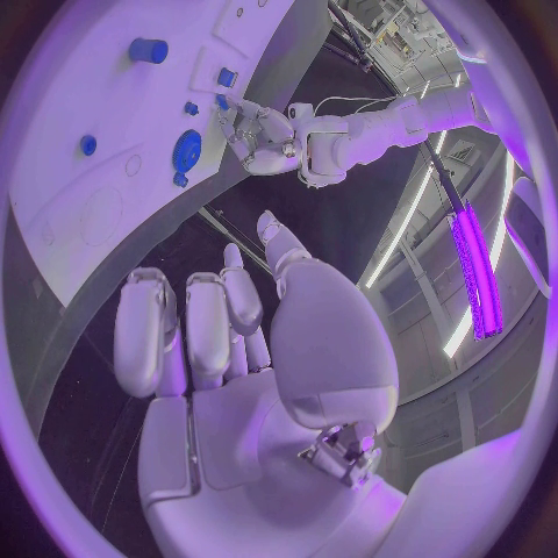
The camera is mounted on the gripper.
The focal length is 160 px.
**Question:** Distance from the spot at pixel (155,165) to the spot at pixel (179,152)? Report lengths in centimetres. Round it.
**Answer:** Somewhere around 4cm.

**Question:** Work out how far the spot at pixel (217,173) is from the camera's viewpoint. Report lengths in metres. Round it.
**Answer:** Depth: 0.39m.

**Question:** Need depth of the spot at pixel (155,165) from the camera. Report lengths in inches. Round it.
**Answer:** Estimated at 6in.

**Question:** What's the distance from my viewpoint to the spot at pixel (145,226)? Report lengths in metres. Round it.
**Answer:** Its depth is about 0.22m.

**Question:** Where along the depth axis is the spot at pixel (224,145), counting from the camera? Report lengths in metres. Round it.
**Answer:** The spot at pixel (224,145) sits about 0.32m away.

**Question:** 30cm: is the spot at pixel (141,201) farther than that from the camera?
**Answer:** nope

